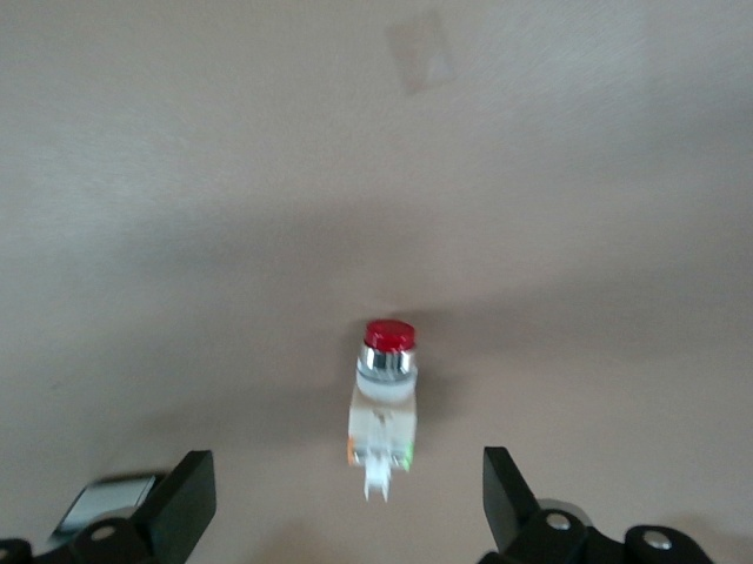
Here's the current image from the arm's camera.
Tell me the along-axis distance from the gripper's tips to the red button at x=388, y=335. 2.2 inches
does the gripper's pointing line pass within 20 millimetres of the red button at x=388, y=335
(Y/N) N
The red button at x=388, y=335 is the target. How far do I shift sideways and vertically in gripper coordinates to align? right 0.6 inches, up 1.4 inches
